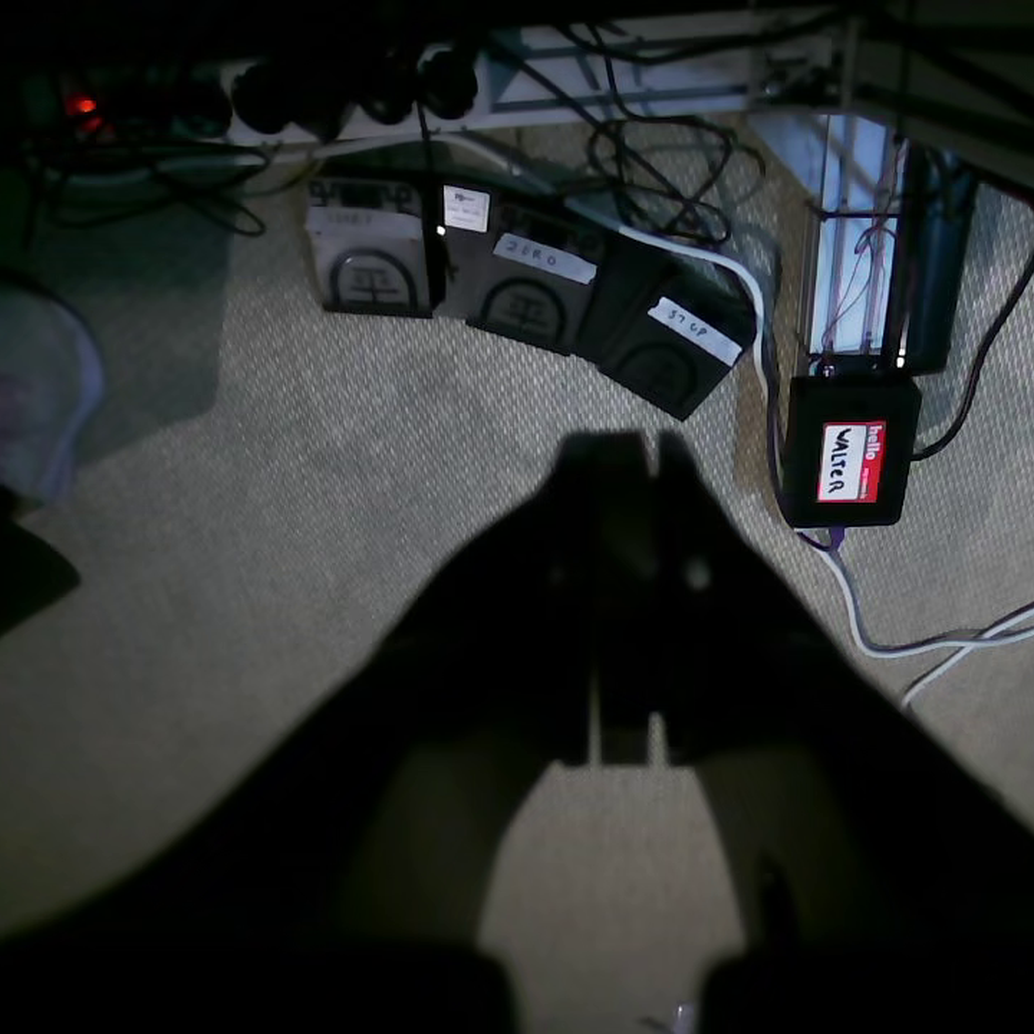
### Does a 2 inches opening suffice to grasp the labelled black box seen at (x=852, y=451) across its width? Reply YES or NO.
NO

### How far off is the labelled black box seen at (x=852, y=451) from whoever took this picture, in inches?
22.5 inches

